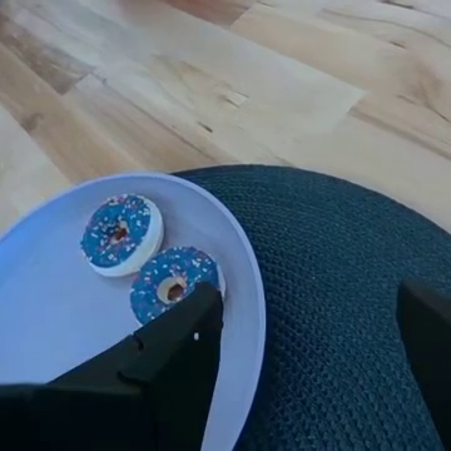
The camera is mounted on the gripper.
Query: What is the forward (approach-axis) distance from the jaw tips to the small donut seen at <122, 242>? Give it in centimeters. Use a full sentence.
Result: Counting only the direction the gripper points, the small donut seen at <122, 242> is ahead of the jaw tips by 11.0 centimeters.
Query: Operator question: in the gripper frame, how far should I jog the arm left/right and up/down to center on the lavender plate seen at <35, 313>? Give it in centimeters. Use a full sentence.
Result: In the tool frame, pointing the fingers straight at the lavender plate seen at <35, 313> calls for a shift of 14.8 centimeters to the left and 7.4 centimeters down.
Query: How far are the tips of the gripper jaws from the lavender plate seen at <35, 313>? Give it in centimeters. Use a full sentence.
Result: Measured from the fingertips, the lavender plate seen at <35, 313> is 19.8 centimeters away.
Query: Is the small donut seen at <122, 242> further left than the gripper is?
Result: Yes
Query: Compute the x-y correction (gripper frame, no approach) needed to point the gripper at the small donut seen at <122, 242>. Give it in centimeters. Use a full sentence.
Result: To center the small donut seen at <122, 242> on the tool axis, the gripper moves 9.2 centimeters to the left and 3.0 centimeters down.
